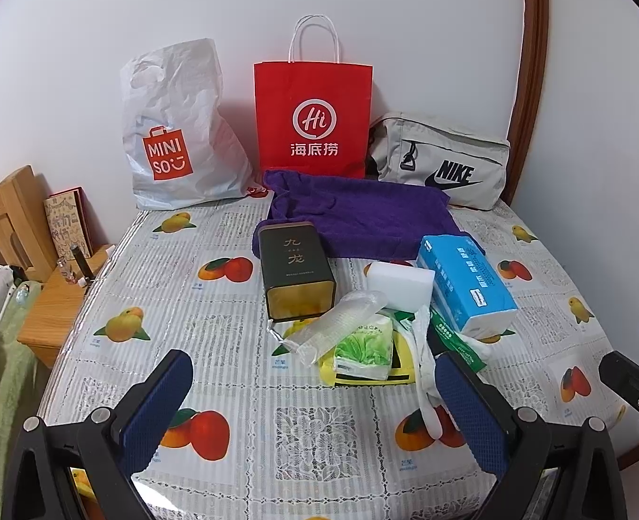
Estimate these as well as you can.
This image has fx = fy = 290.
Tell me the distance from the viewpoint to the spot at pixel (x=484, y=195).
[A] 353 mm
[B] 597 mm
B
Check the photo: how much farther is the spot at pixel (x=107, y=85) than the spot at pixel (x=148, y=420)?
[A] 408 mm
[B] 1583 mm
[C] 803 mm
A
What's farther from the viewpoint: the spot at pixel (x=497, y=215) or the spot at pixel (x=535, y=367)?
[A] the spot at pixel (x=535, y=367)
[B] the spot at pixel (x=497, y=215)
B
